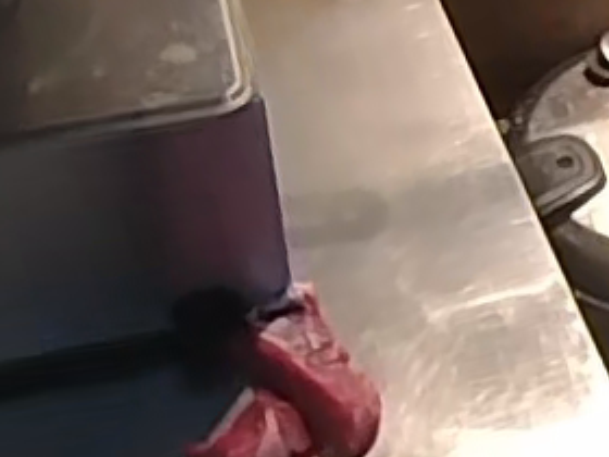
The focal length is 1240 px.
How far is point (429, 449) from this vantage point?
605mm

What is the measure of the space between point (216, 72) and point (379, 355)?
0.588 ft

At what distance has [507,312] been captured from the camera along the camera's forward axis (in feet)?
2.15

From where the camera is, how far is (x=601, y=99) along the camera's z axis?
36.54 inches

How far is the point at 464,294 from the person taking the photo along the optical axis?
2.189 ft

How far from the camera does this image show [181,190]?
1.888 feet

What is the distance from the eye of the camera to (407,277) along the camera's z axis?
0.68 metres

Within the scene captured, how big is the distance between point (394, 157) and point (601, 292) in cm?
21.7

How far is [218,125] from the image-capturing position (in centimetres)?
55.1

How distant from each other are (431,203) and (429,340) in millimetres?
91

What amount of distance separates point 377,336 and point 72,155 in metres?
0.19

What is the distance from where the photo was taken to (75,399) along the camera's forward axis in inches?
26.65

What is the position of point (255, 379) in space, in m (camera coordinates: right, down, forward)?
(-0.023, 0.075, 0.645)

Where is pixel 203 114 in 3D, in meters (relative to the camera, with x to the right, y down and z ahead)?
(-0.042, -0.049, 0.547)

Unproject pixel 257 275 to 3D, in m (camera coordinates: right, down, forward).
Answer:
(-0.021, 0.022, 0.626)

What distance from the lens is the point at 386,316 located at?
26.05 inches

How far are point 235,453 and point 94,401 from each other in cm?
11.1

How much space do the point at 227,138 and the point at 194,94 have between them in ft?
0.08
